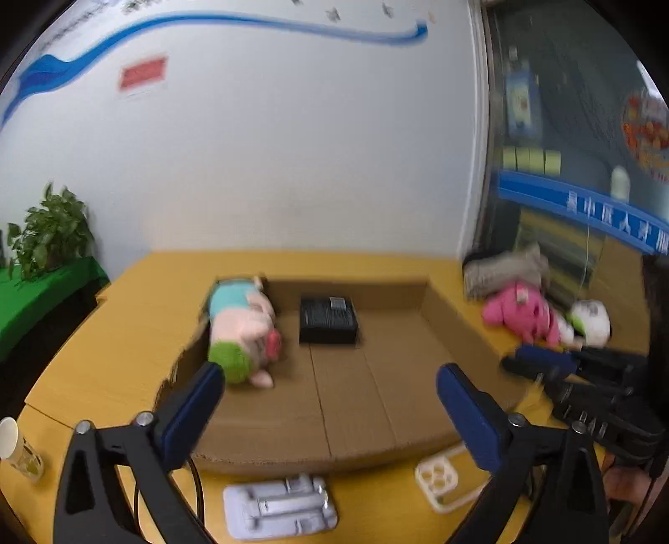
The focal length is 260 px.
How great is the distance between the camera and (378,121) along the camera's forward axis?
77.7cm

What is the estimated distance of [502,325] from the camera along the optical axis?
0.548 m

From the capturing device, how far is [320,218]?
2.983 feet

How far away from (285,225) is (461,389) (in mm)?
885

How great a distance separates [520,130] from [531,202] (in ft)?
1.074

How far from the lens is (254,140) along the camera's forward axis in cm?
74.7

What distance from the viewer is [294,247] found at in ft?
3.086

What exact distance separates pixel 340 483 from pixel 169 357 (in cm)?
33.2

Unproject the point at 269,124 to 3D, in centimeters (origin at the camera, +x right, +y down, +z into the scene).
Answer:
(-20.8, -55.7, 73.1)

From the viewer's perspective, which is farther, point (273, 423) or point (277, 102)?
point (277, 102)

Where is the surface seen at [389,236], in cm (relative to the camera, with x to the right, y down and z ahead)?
(22.9, -20.5, 98.2)

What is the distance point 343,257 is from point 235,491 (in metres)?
0.813

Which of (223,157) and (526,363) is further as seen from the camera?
(223,157)

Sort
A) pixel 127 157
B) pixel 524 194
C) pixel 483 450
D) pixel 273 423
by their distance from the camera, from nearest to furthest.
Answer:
pixel 483 450 → pixel 273 423 → pixel 127 157 → pixel 524 194

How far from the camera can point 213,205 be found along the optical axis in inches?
32.18

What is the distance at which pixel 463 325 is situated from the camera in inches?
15.87

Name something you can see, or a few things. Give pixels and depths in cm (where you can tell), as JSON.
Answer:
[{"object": "cream phone case", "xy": [443, 481], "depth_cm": 21.7}, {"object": "open cardboard box", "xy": [443, 309], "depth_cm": 47.1}, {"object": "grey phone stand", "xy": [280, 506], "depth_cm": 17.4}, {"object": "white plush", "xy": [590, 320]}, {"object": "pink plush", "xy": [522, 314], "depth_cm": 47.1}, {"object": "paper cup", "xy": [18, 448]}]

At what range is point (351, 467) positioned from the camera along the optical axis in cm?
21.8
